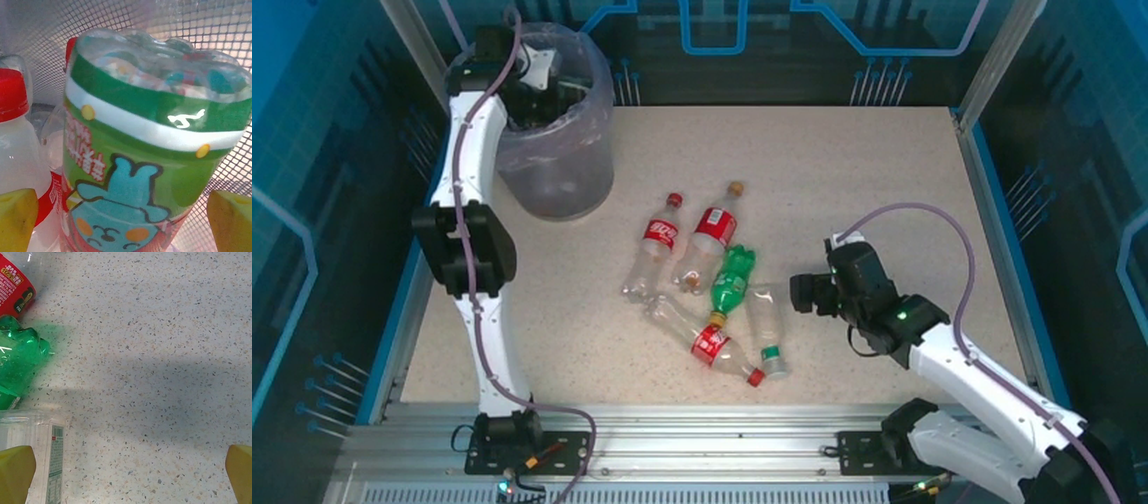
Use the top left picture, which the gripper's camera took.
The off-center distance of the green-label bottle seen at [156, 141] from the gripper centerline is 1 cm to the right.
